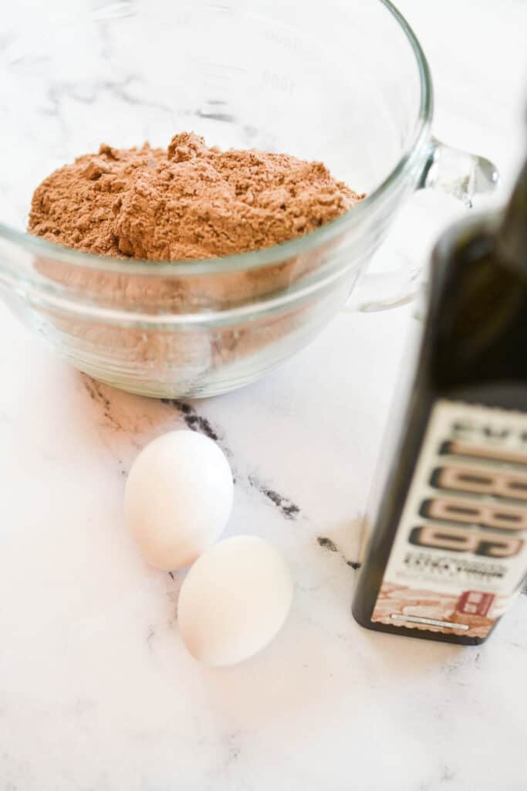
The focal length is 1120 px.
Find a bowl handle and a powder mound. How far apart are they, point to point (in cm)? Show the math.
Bowl handle: pixel (441, 178), depth ≈ 47.4 cm
Powder mound: pixel (184, 201), depth ≈ 48.1 cm
Difference in the image plane ≈ 11.0 cm
Depth difference = 48.1 - 47.4 = 0.7 cm
Straight-line distance = √(difference in the image plane² + depth difference²) = √(11.0² + 0.7²) = 11.0 cm
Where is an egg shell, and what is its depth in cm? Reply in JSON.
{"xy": [233, 600], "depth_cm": 43.4}
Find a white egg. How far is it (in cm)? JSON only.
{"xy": [178, 497], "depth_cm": 45.3}
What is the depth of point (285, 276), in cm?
43.9
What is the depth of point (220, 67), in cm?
60.3
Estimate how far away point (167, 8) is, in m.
0.587
